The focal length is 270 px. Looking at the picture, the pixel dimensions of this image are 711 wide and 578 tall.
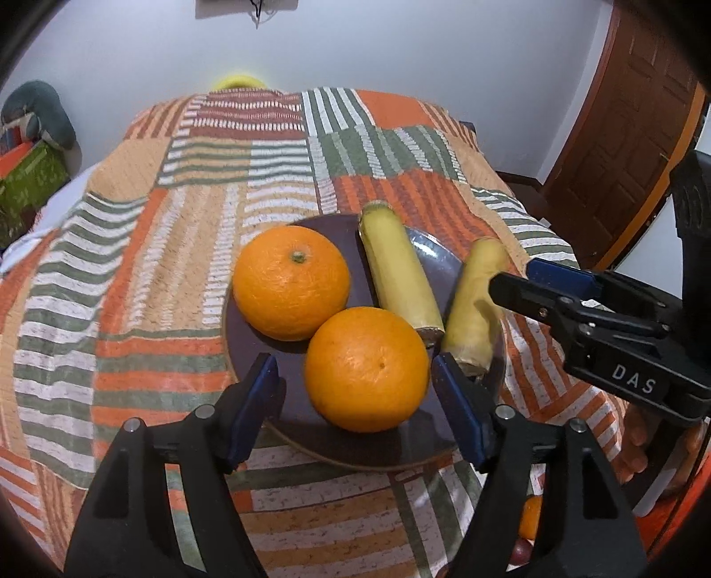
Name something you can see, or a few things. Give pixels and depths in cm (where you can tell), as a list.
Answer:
- striped patchwork cloth (133, 276): 16.4 cm
- plate (249, 356)
- inner banana (398, 276): 17.5 cm

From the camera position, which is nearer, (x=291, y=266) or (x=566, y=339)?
(x=566, y=339)

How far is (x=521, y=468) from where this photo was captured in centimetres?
4.8

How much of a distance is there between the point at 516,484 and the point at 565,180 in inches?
87.85

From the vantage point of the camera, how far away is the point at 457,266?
21.7 centimetres

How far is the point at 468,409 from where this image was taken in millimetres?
76

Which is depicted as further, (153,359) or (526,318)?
(526,318)

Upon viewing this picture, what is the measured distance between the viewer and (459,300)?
0.171 metres

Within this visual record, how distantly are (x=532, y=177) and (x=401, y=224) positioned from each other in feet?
7.248

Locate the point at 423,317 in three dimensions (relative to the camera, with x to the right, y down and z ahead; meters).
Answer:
(0.040, 0.019, 0.160)

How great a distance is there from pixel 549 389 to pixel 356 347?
18.1 cm

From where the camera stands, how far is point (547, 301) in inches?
4.30

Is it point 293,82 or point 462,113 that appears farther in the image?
point 462,113

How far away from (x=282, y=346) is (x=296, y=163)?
239 millimetres

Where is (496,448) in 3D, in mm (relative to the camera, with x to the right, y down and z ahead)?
(40, 46, 60)

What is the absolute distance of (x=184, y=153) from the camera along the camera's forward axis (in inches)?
10.70

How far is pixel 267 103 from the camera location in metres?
0.371

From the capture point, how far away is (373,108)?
39.2 centimetres
